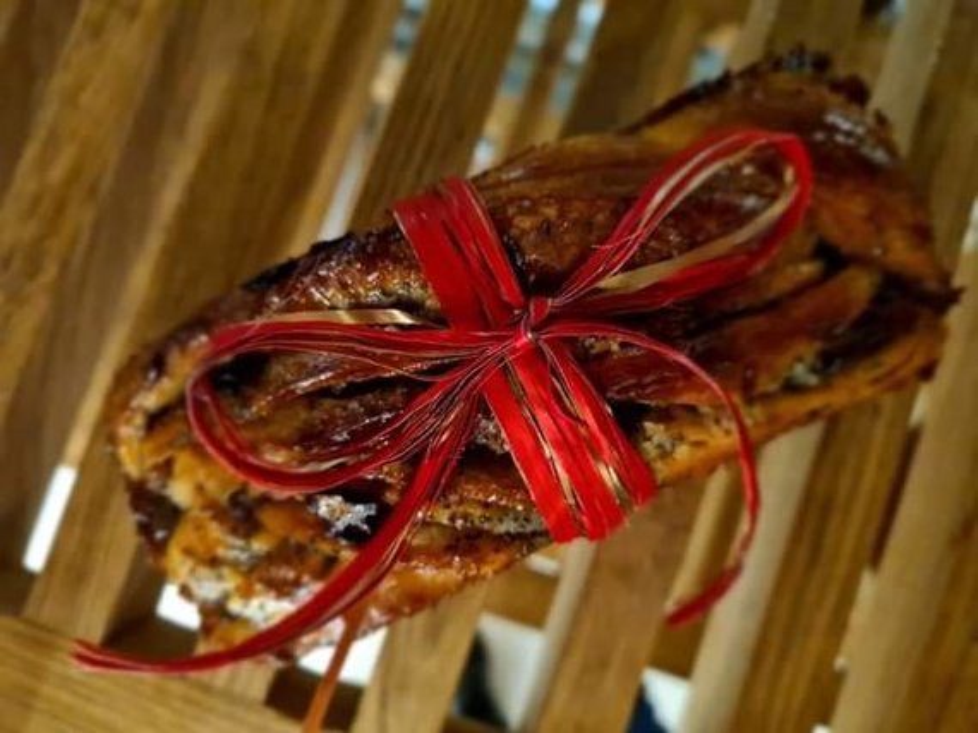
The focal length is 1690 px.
Prompt: I need the depth offset of point column 72, row 613 relative to the red raffia ribbon near column 503, row 376, please. Use a full sentence.
Response: Along the optical axis, point column 72, row 613 is offset behind the red raffia ribbon near column 503, row 376 by 3.6 inches.

Prompt: What's the distance from my viewpoint to the ribbon tail near column 333, row 586? Use a full sentence.
Response: The camera's distance to the ribbon tail near column 333, row 586 comes out to 19.3 inches.

Prompt: So how far away from us is point column 786, row 115 in this picture? Use a full sentence.
Response: The distance between the lens and point column 786, row 115 is 21.1 inches.

Prompt: What is the distance between the camera and point column 584, row 249? Use a full sentence.
Response: In this image, the depth of point column 584, row 249 is roughly 19.3 inches.

